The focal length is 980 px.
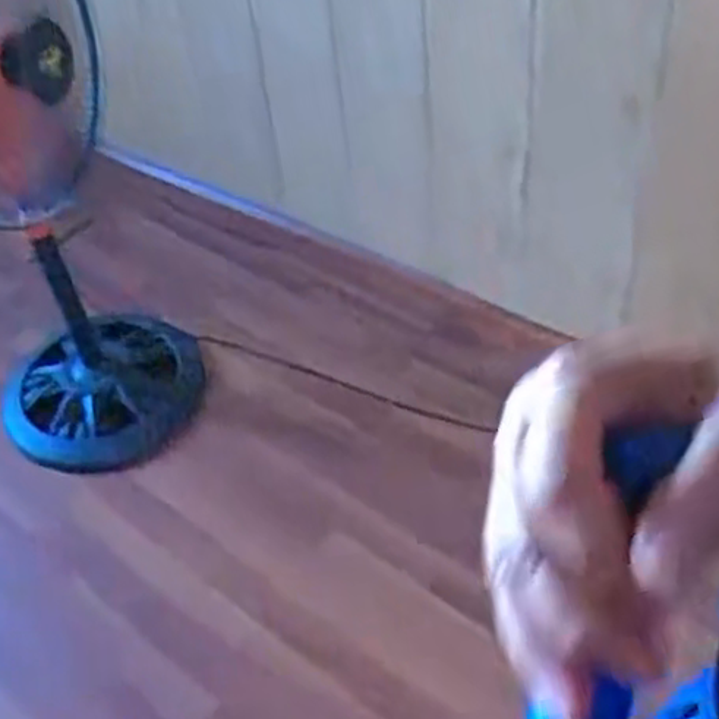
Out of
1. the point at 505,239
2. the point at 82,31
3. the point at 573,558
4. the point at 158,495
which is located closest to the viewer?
the point at 573,558

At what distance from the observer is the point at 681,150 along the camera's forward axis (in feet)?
5.028

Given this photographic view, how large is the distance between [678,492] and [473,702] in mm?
1108

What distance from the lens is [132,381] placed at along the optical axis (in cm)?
174.2

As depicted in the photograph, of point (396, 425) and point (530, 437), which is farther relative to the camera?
point (396, 425)

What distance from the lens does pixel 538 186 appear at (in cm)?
190.0

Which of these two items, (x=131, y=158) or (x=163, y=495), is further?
(x=131, y=158)

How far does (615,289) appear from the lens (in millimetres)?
1959

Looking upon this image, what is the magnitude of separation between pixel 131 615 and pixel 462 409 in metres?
0.662

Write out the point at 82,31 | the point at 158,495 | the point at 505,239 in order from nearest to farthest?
the point at 82,31 < the point at 158,495 < the point at 505,239

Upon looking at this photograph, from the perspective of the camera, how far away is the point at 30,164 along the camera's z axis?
144.0 centimetres

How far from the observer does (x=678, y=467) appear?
10.34 inches

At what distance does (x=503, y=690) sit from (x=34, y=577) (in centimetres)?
74.6

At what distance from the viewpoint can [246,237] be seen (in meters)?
2.042

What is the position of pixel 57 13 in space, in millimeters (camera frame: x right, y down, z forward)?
(-455, -523, 1441)

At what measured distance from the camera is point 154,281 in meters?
1.881

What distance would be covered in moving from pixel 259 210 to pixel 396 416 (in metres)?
0.615

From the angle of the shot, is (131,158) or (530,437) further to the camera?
(131,158)

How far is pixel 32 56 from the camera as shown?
120.6 centimetres

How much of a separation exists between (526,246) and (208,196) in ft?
2.280

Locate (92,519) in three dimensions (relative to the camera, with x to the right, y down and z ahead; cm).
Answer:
(-43.8, 26.2, 159.0)

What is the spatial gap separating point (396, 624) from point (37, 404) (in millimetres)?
785

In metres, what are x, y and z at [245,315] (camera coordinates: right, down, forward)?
(-0.218, -0.084, 1.859)
